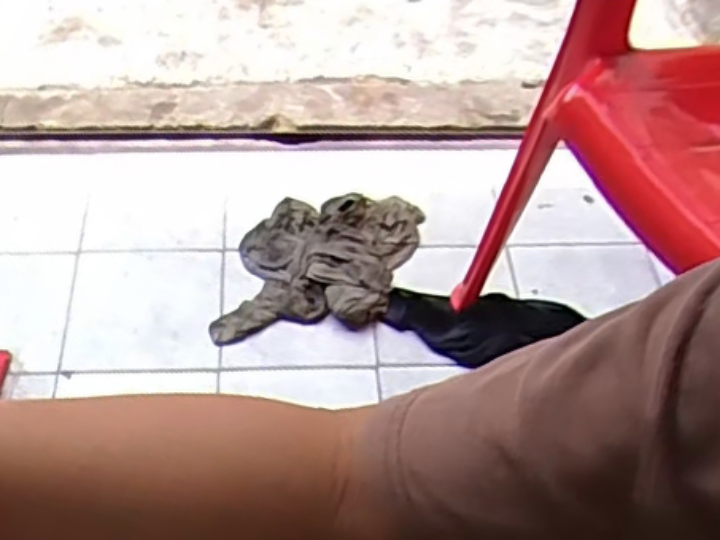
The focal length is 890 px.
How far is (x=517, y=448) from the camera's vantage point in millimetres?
311

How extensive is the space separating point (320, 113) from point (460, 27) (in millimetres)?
380

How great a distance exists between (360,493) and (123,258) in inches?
36.44

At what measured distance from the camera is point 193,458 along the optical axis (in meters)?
0.34

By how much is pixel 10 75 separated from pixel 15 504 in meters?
1.47

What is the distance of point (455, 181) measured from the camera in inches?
58.46

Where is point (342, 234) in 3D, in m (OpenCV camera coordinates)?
(-0.024, -0.049, 1.224)

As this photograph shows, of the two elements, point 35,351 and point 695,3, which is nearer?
point 35,351

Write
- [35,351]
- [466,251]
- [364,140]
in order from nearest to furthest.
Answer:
[35,351] → [466,251] → [364,140]

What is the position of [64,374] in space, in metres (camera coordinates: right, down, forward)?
(-0.370, 0.131, 1.105)

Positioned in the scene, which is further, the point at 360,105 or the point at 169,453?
the point at 360,105

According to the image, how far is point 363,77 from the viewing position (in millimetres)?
1646

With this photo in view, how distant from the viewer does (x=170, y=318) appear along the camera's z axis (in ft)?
3.78

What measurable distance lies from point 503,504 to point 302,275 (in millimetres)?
885

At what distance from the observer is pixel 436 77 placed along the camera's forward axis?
1.65 meters

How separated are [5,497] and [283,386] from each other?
2.713 ft

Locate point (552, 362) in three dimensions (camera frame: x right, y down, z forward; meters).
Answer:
(0.069, 0.033, 0.324)

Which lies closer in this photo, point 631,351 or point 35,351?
point 631,351

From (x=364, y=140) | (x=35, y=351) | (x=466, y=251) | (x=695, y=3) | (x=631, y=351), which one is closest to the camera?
(x=631, y=351)

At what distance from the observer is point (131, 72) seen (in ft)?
5.32

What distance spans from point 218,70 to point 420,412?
4.543 ft

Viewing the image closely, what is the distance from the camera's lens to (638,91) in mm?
897

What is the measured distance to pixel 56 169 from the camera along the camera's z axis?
1.36 m
